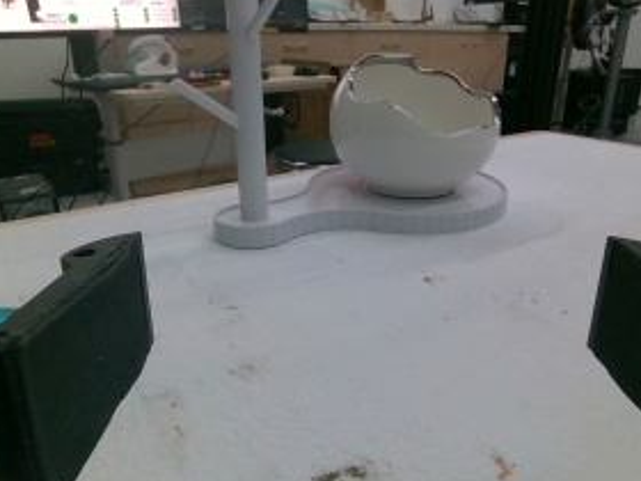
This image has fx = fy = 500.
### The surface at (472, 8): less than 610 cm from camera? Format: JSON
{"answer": true}

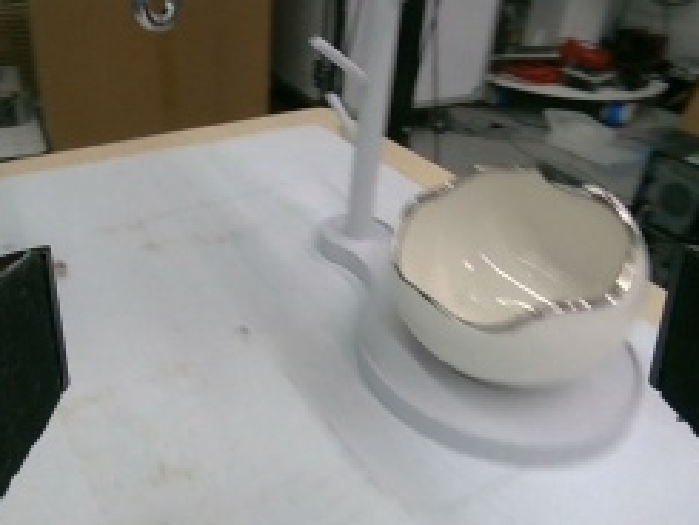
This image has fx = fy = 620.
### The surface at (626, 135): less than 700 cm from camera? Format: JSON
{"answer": true}

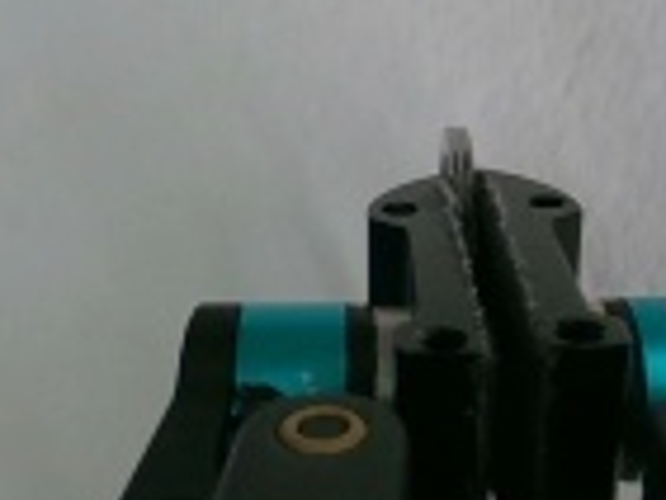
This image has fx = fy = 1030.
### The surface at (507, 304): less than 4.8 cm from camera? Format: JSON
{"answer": false}

